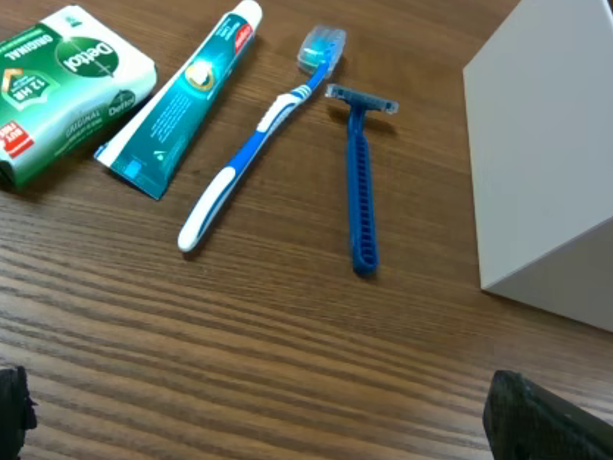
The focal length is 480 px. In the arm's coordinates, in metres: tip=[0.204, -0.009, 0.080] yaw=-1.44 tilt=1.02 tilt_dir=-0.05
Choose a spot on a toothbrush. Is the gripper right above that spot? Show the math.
Toothbrush: pixel (322, 47)
Going straight down, the gripper lands at: (182, 446)
Gap right in the picture ≈ 0.064 m
Gap up in the picture ≈ 0.229 m
Picture right, in the arm's axes = (cos(yaw), sin(yaw)) = (cos(-1.44), sin(-1.44)) = (0.130, -0.991)
Picture up, in the arm's axes = (-sin(yaw), cos(yaw)) = (0.991, 0.130)
Move = gap right × picture right + gap up × picture up = 0.064 × (0.130, -0.991) + 0.229 × (0.991, 0.130) = (0.235, -0.034) m
Goal = tip + move = (0.204, -0.009) + (0.235, -0.034) = (0.439, -0.043) m
Distance to move = √(0.235² + (-0.034)²) = 0.237 m
Lined up (within 0.02 m)? 0.237 ≥ 0.02, so no
